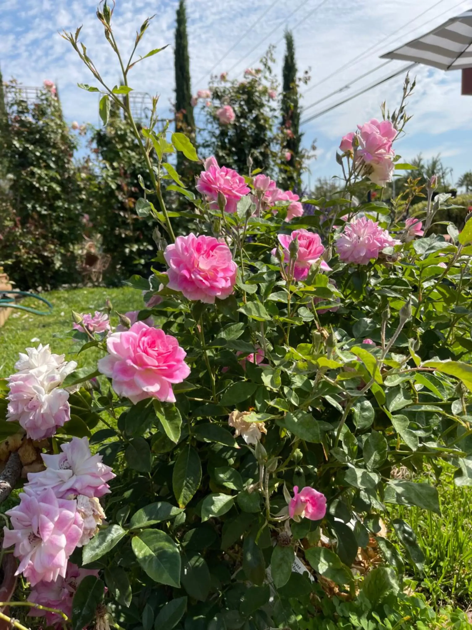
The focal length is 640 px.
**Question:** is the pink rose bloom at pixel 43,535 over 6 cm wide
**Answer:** Yes

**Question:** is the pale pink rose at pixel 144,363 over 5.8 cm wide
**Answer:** Yes

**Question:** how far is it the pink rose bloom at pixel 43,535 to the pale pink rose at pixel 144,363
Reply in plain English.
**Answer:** It's about 19.1 cm.

